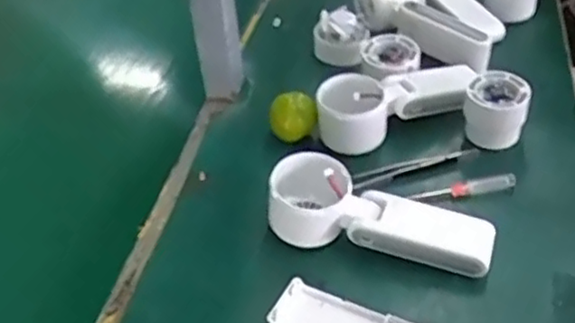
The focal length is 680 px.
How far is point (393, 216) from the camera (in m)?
0.482
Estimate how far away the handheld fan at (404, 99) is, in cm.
61.0
